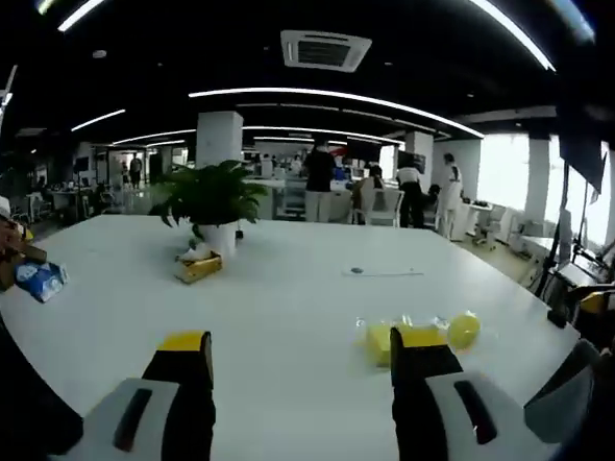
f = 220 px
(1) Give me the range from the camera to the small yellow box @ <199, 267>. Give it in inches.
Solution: 21.7 in
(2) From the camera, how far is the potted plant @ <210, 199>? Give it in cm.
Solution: 59.6 cm
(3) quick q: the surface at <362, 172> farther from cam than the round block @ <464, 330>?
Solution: Yep
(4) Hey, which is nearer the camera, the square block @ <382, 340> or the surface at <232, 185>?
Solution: The square block @ <382, 340>
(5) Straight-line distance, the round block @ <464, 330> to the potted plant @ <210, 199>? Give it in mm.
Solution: 734 mm
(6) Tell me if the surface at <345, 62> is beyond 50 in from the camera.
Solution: Yep
